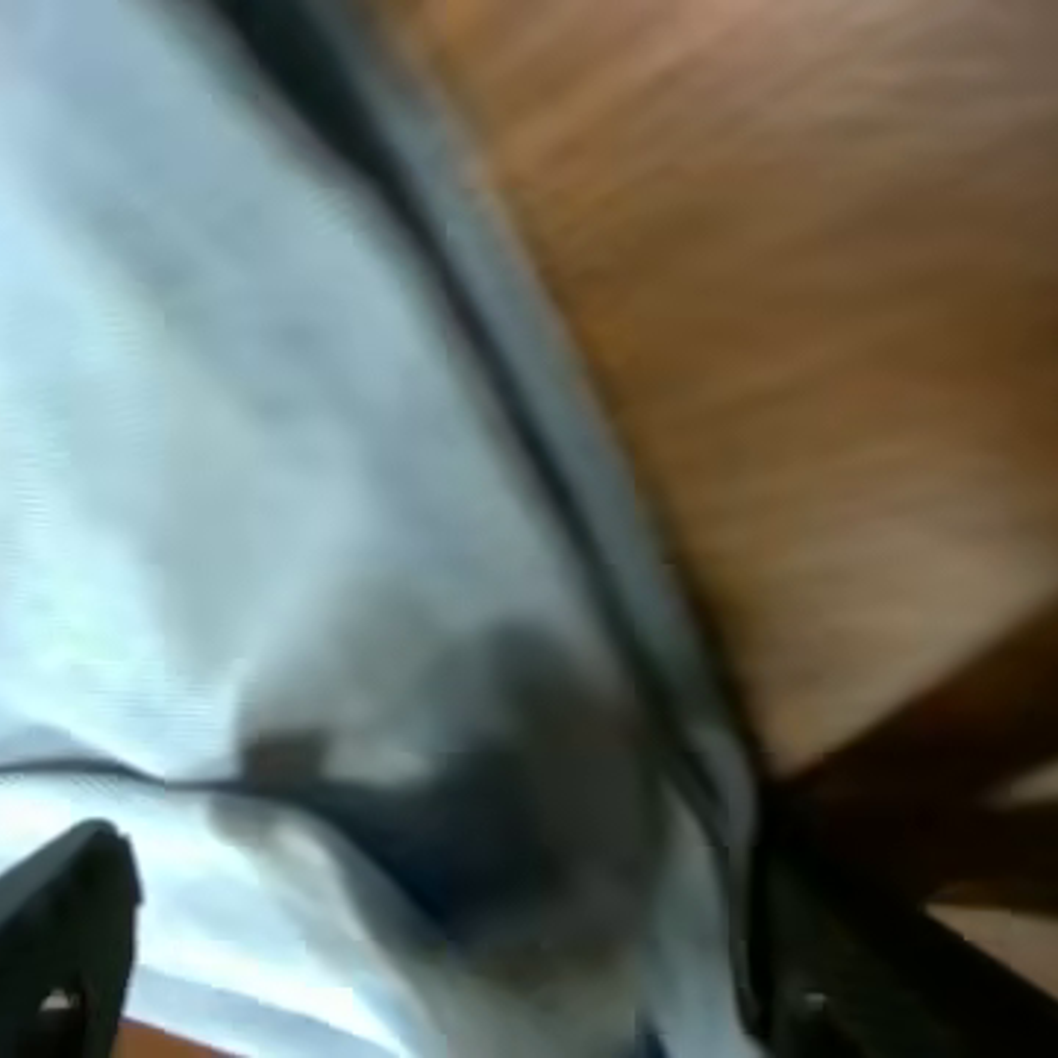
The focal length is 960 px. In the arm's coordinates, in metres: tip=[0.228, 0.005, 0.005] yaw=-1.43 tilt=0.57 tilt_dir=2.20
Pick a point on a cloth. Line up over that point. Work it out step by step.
Cloth: pixel (110, 559)
Where the gripper would land: (491, 788)
Offset right in the image ≈ -0.054 m
Offset up in the image ≈ 0.008 m
Image right, in the arm's axes = (cos(yaw), sin(yaw)) = (cos(-1.43), sin(-1.43)) = (0.140, -0.990)
Image up, in the arm's axes = (-sin(yaw), cos(yaw)) = (0.990, 0.140)
Move = offset right * image right + offset up * image up = -0.054 * (0.140, -0.990) + 0.008 * (0.990, 0.140) = (0.000, 0.055) m
Goal = tip + move = (0.228, 0.005) + (0.000, 0.055) = (0.228, 0.060) m
Length of the move = sqrt(0.000^2 + 0.055^2) = 0.055 m
Lined up already (within 0.02 m)? 0.055 >= 0.02, so no
